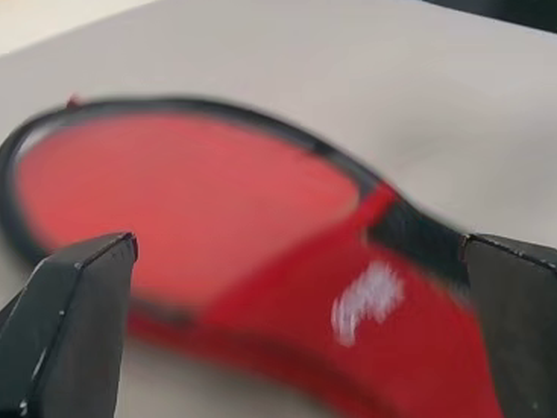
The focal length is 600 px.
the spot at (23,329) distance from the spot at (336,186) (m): 0.253
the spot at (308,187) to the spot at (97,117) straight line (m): 0.128
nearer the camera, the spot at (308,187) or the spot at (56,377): spot at (56,377)
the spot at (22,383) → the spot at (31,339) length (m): 0.006
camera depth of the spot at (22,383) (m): 0.060
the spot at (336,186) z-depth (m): 0.311
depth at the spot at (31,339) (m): 0.065
